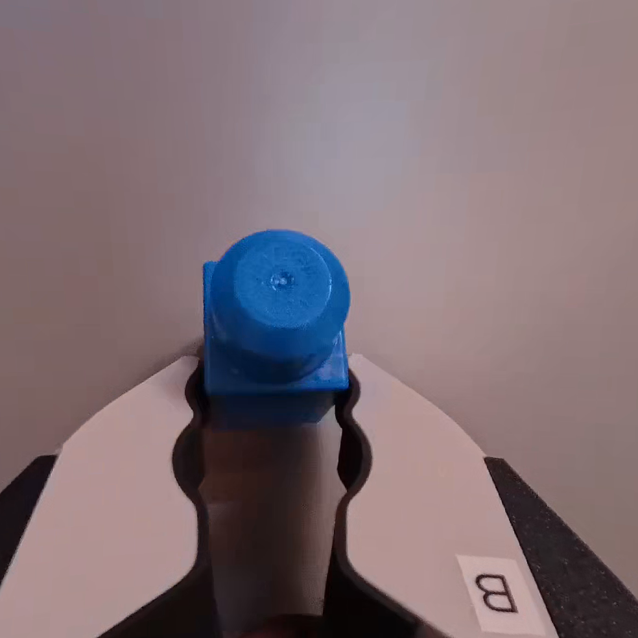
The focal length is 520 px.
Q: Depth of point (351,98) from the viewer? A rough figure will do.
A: About 8 in.
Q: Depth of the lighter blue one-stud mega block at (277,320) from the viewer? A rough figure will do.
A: About 4 in.
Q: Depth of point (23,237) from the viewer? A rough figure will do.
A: About 6 in.
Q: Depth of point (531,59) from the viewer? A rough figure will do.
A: About 9 in.
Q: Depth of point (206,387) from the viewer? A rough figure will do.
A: About 4 in.
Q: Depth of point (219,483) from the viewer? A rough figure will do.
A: About 6 in.
